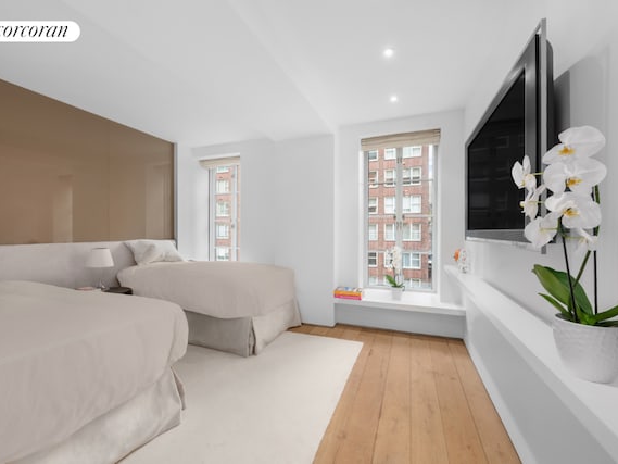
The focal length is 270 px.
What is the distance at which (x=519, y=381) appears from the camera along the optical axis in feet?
4.76

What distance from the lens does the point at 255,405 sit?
181 cm

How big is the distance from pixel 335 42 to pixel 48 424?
8.56 ft

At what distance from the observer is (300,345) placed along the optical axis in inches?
109

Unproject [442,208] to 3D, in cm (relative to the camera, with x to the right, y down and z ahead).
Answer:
(152, -27, 310)

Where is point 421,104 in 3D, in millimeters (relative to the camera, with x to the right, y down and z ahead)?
(1226, -1379, 2966)

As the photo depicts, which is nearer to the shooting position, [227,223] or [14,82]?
[14,82]

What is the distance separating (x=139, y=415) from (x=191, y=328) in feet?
4.34

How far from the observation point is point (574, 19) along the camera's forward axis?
3.43 feet

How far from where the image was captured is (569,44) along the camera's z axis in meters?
1.07

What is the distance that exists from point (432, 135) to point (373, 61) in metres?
1.35

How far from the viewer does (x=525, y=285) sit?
1.45m

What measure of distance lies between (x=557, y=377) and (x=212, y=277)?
95.6 inches

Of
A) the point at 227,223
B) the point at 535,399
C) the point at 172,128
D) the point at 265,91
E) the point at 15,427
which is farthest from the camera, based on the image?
the point at 227,223

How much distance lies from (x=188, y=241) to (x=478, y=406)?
163 inches

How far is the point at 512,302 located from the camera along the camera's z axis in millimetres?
1475

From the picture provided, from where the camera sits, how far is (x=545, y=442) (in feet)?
3.79

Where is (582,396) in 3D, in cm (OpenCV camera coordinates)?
(63, 38, 63)

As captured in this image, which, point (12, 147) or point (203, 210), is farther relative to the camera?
point (203, 210)

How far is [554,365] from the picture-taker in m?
0.77

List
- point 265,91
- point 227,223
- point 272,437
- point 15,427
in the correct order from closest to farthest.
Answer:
point 15,427, point 272,437, point 265,91, point 227,223

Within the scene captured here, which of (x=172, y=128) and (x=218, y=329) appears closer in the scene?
(x=218, y=329)

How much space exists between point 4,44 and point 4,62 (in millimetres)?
409
